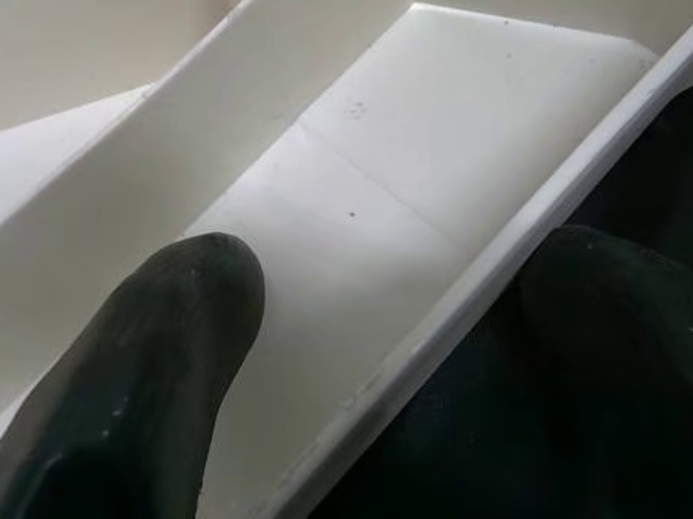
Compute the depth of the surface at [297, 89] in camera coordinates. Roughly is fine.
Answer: 13 cm
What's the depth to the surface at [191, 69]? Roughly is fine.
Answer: 11 cm
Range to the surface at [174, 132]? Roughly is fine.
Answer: 11 cm
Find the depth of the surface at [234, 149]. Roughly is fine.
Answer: 13 cm
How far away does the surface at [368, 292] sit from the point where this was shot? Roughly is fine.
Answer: 11 cm
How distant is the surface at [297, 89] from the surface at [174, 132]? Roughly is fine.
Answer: 3 cm
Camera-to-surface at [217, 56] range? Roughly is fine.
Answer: 11 cm
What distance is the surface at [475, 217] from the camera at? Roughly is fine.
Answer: 12 cm
